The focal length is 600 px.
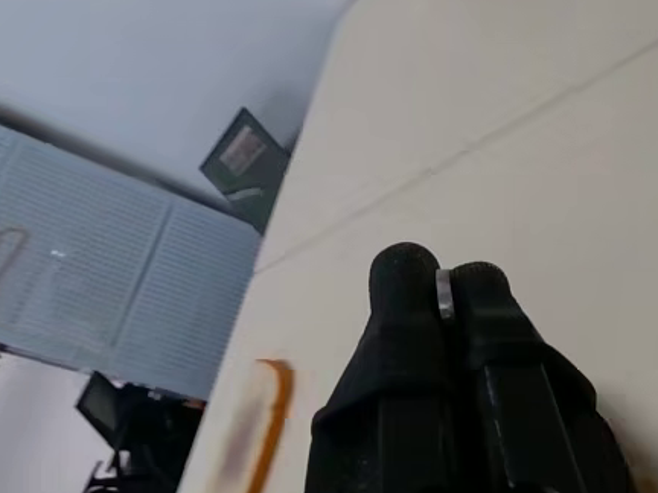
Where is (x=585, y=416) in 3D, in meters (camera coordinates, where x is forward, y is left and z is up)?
(0.065, -0.029, -0.019)

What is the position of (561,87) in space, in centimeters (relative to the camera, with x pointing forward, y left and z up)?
(28.0, -11.2, 7.7)

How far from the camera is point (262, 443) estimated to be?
425mm

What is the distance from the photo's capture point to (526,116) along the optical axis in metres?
0.300

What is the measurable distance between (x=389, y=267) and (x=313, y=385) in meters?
0.337

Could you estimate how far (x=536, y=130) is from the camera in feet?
0.940

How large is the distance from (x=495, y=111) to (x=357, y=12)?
481mm

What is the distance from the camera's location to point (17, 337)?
4.556ft

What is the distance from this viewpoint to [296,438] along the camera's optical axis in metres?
0.407

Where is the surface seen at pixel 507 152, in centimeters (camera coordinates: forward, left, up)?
(30.3, -9.3, 4.8)

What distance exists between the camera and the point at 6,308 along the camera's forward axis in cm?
138.9

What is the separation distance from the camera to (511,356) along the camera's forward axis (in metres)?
0.067

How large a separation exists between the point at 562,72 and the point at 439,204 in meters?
0.103

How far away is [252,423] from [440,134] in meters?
0.256

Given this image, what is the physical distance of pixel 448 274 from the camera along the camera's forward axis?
95 millimetres

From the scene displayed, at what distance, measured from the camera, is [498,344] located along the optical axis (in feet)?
0.225
